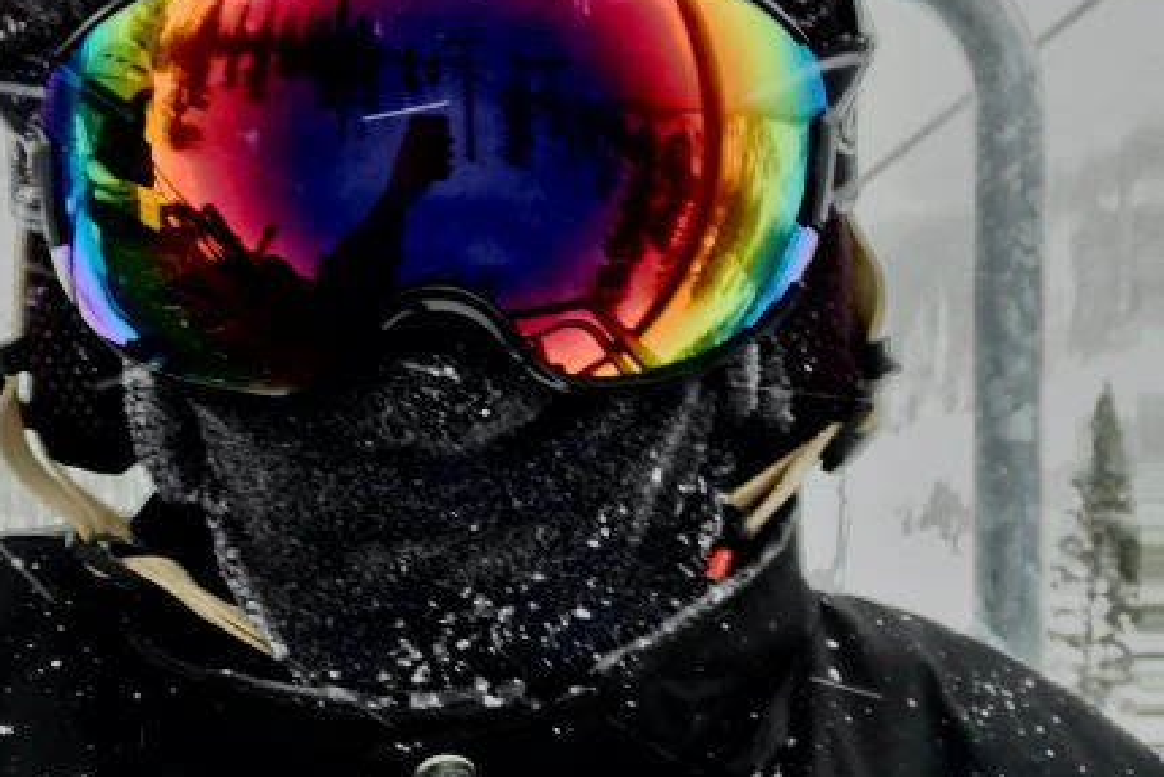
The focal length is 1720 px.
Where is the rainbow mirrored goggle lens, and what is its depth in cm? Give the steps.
Location: (431, 163)
Edges: (58, 174), (826, 147)
Size in the image = √((826 − 58)² + (174 − 147)²) = 768 px
Actual size ≈ 19.2 cm
Depth = focal length × actual size / size in the image = 1720 × 19.2 / 768 = 43.0 cm
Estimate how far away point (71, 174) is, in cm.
44.9
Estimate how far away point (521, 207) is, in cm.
42.8
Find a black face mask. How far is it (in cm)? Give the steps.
Location: (458, 507)
Edges: (166, 496), (724, 502)
Size in the image = √((724 − 166)² + (502 − 496)²) = 558 px
Actual size ≈ 14.2 cm
Depth = focal length × actual size / size in the image = 1720 × 14.2 / 558 = 43.8 cm
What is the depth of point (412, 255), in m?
0.428
